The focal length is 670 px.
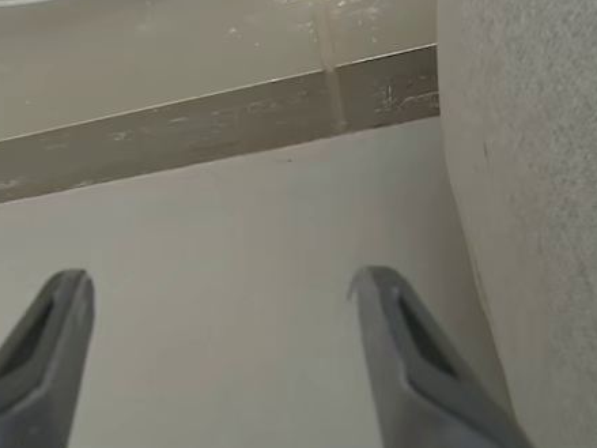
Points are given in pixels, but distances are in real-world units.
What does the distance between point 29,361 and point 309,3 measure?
56.5 centimetres

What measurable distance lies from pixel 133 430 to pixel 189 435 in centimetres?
4.1

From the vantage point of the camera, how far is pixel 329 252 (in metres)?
0.51

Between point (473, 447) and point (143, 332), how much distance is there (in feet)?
1.45

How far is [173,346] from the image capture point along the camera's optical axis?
0.48 metres

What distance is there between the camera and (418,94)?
562mm

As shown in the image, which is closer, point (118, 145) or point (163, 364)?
point (163, 364)

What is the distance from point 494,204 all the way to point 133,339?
1.045 ft

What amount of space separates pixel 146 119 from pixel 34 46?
0.20 m

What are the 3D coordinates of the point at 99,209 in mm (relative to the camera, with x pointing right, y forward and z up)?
(-180, 590, 13)

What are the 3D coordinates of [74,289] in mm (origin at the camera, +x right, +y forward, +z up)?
(-33, 96, -10)

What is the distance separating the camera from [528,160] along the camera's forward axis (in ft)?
0.71

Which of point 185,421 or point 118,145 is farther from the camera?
point 118,145

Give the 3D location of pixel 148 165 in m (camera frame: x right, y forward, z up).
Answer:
(-0.136, 0.598, 0.053)

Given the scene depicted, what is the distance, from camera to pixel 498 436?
7.9 cm

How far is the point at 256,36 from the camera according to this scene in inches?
23.28

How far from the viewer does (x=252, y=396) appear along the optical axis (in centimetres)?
44.5

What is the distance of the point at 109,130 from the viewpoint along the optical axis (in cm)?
57.0

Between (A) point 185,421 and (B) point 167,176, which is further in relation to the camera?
(B) point 167,176

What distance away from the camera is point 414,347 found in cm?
9.2

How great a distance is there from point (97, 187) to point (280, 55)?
0.21 m
